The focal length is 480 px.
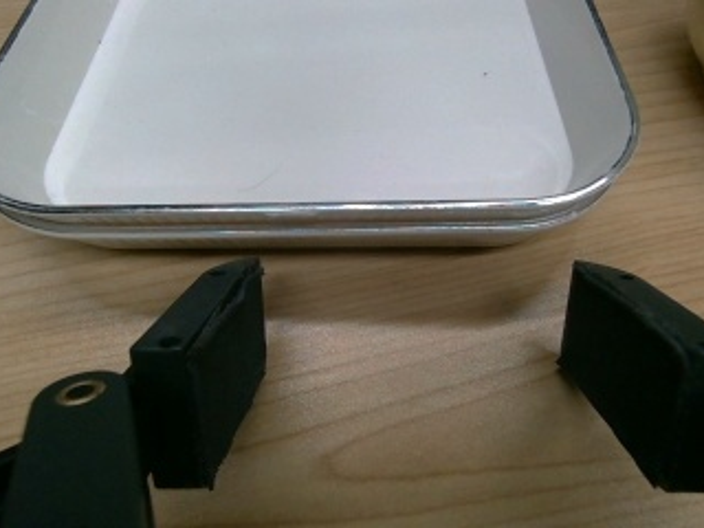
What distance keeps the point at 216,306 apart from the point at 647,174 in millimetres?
123

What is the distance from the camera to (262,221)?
0.307 feet

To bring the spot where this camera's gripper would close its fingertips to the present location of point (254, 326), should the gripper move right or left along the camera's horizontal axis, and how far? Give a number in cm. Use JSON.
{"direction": "left", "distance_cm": 3.1}

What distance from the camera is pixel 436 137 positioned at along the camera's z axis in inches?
5.18

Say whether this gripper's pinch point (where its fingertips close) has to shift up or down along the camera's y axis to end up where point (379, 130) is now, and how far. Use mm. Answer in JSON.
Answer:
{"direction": "up", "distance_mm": 45}

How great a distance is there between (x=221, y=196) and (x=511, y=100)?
87mm

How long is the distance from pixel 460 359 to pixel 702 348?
1.94 inches

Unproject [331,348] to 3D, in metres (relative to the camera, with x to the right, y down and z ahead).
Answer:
(-0.004, 0.019, 0.106)

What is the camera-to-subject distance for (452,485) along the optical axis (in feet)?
0.299

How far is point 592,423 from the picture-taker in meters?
0.096

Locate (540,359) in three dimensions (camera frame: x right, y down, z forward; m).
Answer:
(0.042, 0.021, 0.104)

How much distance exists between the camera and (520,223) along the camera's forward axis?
0.316 ft

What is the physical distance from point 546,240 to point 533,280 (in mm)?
13

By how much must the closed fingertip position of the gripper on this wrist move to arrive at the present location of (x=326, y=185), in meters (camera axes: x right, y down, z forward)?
(-0.020, -0.028, 0.012)

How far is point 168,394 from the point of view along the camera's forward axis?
0.209 ft

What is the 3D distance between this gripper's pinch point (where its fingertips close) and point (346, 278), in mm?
16

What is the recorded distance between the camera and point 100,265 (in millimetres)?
118

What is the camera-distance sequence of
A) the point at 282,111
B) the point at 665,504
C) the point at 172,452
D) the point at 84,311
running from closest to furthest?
the point at 172,452
the point at 665,504
the point at 84,311
the point at 282,111

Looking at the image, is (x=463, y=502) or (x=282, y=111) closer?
(x=463, y=502)

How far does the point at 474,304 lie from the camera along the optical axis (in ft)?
0.363

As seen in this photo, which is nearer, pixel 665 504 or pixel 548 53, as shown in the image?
pixel 665 504

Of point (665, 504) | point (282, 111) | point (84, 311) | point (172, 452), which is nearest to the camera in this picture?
point (172, 452)

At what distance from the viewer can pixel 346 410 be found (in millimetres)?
99

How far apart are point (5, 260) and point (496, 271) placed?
0.120 m

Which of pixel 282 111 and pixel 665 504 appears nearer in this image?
pixel 665 504

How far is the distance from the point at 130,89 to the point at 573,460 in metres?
0.152

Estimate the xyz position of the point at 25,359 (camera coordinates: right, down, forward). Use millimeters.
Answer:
(-71, 21, 106)
